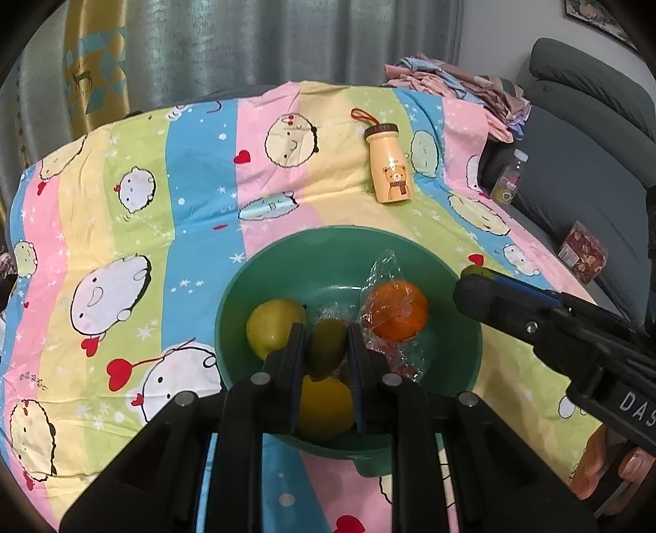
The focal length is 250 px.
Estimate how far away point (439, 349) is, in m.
0.211
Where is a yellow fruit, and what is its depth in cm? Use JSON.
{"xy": [326, 408], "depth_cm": 15.7}
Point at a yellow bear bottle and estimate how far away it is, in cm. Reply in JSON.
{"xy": [390, 164], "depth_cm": 38.8}
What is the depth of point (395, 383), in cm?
7.5
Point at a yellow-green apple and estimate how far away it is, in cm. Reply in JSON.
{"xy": [273, 326], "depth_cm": 19.7}
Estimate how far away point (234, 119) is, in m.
0.347
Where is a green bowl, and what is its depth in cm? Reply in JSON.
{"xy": [263, 282], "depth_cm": 22.5}
